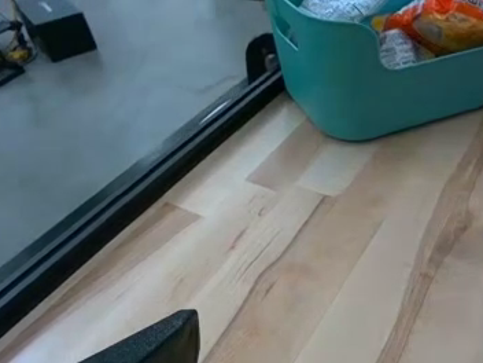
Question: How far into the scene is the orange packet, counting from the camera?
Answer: approximately 14.9 inches

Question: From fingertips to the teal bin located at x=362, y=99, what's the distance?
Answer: approximately 12.3 inches

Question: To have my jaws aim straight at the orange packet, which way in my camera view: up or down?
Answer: up

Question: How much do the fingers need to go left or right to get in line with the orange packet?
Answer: 4.5 inches right

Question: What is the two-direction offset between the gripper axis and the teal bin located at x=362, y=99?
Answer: 1.4 inches right, 1.8 inches up

